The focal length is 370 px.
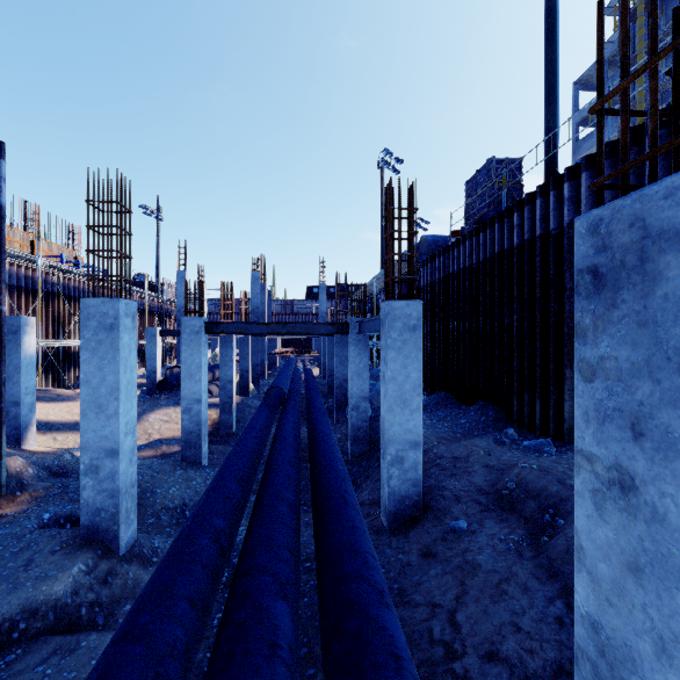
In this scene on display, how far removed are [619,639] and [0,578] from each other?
6.93m

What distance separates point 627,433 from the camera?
5.62 ft

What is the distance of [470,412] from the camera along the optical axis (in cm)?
1173

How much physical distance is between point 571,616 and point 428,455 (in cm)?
524

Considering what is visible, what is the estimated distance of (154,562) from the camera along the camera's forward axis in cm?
649

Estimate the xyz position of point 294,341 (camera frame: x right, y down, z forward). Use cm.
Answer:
(-691, 23, 5560)

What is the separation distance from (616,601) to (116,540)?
22.2ft

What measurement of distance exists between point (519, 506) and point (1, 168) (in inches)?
440

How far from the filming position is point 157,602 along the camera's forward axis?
119 inches

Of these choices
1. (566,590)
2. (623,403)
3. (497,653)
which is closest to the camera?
(623,403)

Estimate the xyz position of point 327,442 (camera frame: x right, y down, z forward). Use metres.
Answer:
(-0.26, 2.13, 7.73)

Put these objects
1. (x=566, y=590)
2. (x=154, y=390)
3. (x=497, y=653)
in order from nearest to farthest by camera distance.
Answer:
1. (x=497, y=653)
2. (x=566, y=590)
3. (x=154, y=390)

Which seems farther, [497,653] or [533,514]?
[533,514]

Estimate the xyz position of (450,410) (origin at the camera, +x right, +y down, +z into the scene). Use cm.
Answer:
(395, 250, 1332)

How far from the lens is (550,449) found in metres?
7.66

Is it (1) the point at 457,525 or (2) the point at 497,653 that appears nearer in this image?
(2) the point at 497,653

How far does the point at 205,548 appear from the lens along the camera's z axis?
12.8 feet

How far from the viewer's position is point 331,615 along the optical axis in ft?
10.0

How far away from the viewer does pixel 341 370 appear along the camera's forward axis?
16.4m

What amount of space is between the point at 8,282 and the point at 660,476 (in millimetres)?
23731

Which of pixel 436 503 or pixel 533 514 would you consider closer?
pixel 533 514

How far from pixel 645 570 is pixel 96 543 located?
701 cm

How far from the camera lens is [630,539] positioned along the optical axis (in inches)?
66.8
